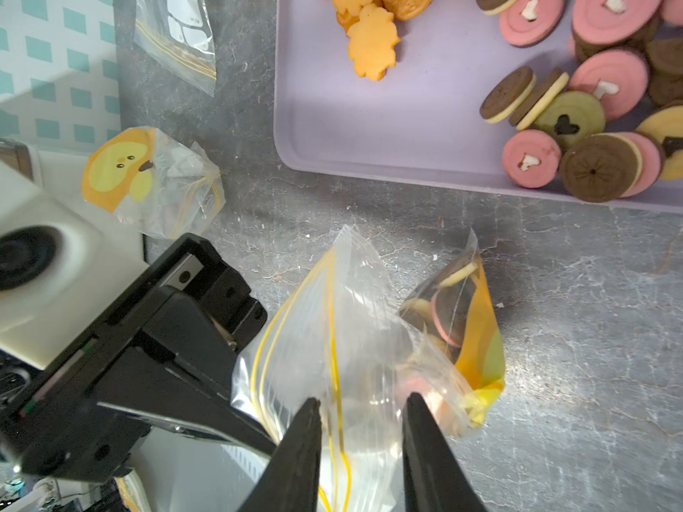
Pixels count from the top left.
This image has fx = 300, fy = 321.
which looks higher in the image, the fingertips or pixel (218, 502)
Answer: the fingertips
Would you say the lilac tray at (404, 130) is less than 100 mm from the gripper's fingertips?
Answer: no
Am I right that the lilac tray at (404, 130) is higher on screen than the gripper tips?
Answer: yes
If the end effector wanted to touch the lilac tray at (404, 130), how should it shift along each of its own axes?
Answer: 33 mm to the right, 65 mm up, 176 mm forward
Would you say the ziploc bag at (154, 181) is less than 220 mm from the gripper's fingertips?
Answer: no
